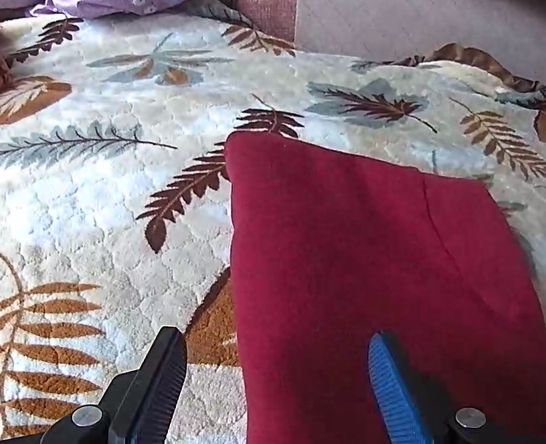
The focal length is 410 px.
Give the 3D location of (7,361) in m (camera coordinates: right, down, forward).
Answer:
(-0.151, 0.077, 0.189)

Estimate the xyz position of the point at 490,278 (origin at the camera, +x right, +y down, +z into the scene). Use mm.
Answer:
(123, 31, 210)

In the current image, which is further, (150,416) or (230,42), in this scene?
(230,42)

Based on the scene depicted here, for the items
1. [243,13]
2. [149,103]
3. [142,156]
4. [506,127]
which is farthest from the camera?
[243,13]

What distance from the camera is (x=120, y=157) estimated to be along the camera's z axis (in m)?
0.341

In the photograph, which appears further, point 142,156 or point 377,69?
point 377,69

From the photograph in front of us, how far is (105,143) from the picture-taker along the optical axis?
1.152ft

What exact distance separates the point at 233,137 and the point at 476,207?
16.7cm

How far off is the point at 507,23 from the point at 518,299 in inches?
22.58

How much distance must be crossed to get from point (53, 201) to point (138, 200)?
0.070 meters

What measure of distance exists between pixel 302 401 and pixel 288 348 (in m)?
0.024

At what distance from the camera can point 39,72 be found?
17.67 inches

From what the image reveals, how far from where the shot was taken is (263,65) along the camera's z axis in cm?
50.4

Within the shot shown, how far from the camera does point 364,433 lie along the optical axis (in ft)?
0.452

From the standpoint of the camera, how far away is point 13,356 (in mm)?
193

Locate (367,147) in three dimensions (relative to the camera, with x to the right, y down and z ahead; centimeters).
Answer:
(9.2, -7.3, 39.2)

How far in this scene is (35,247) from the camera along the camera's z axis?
25.6 centimetres

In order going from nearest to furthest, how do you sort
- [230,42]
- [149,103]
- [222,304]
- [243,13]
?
1. [222,304]
2. [149,103]
3. [230,42]
4. [243,13]

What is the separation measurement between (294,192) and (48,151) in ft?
0.794

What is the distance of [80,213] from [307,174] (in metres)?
0.170

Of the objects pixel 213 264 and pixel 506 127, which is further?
pixel 506 127

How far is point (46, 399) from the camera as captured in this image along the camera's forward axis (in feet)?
0.590

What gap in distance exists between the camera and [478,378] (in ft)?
0.518
